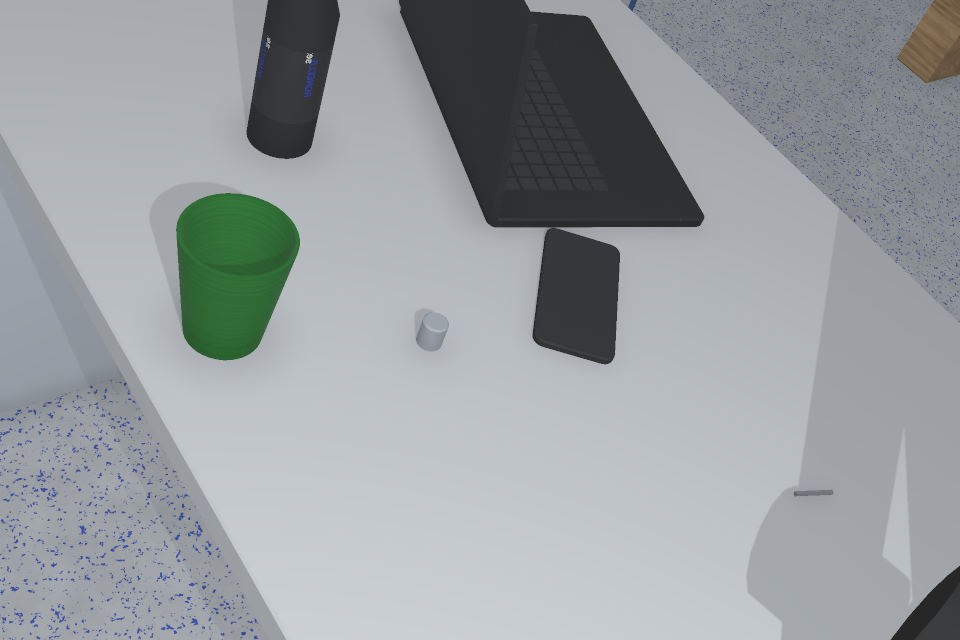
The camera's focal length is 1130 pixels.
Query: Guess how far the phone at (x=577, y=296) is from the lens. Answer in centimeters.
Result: 98.8 centimetres.
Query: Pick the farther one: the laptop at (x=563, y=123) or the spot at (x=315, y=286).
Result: The laptop at (x=563, y=123).
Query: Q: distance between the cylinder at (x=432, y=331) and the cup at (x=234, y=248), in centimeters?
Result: 16.5 centimetres.
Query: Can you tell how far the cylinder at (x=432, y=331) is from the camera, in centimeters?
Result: 88.9 centimetres.
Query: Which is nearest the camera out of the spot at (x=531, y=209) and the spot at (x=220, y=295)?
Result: The spot at (x=220, y=295).
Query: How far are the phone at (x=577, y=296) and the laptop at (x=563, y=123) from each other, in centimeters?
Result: 24.3 centimetres.
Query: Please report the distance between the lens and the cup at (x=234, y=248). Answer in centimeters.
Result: 84.7 centimetres.
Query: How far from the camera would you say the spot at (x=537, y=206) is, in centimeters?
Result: 105.1 centimetres.
